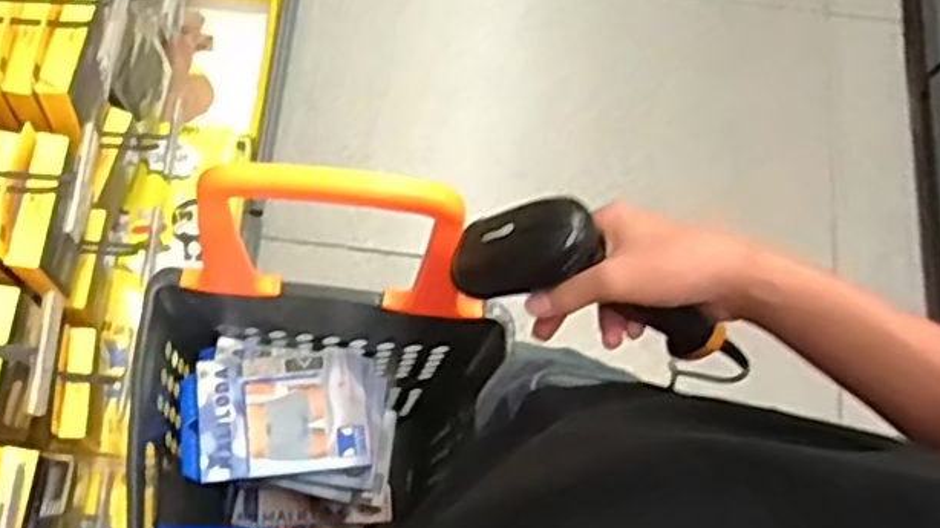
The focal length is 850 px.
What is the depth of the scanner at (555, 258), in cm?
53.6
